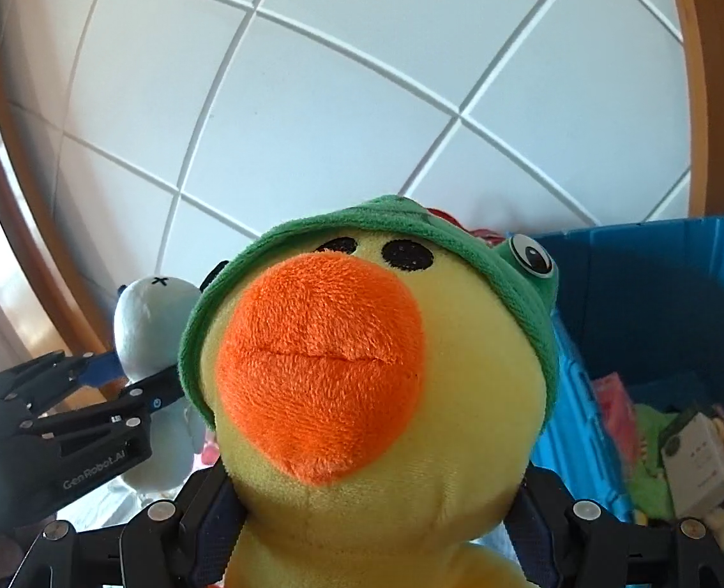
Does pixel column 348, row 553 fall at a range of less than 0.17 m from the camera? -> Yes.
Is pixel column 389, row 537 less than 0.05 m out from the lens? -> No.
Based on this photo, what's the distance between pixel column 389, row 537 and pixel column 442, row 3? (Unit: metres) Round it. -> 0.65 m.
